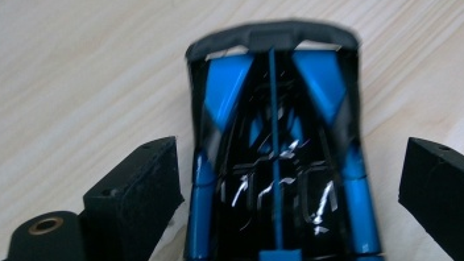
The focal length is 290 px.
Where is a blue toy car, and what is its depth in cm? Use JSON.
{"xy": [282, 230], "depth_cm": 7.8}
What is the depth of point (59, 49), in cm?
17.0
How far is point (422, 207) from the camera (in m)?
0.085
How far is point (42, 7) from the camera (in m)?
0.186
